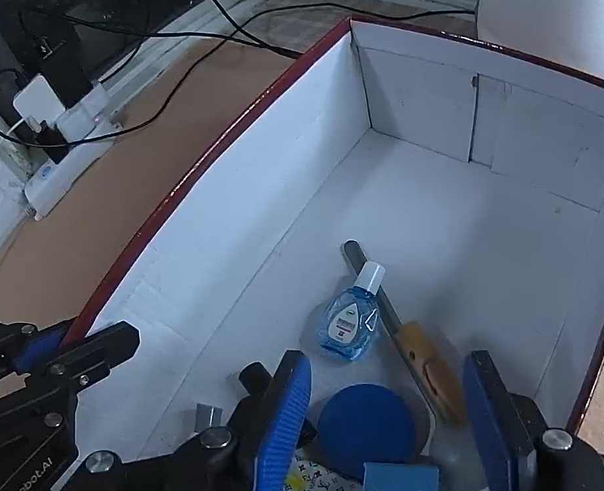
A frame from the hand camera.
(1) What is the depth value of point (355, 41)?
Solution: ~0.242m.
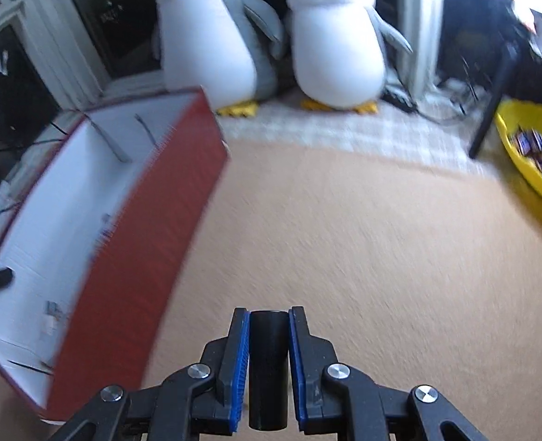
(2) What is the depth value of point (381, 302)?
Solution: ~0.217m.
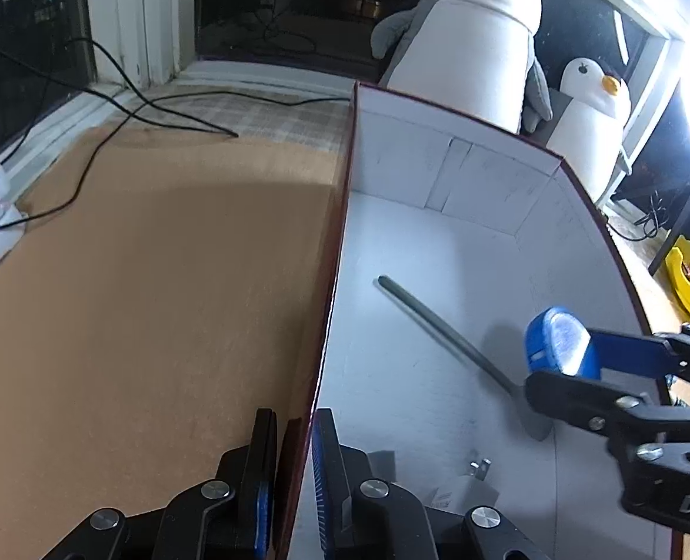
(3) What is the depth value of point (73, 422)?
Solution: ~0.148m.
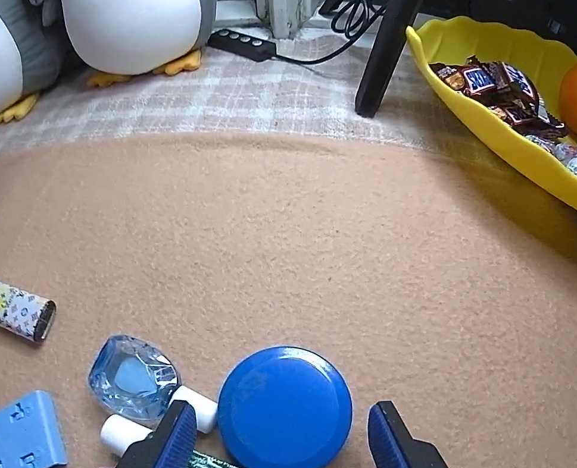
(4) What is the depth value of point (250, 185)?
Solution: ~0.198m.
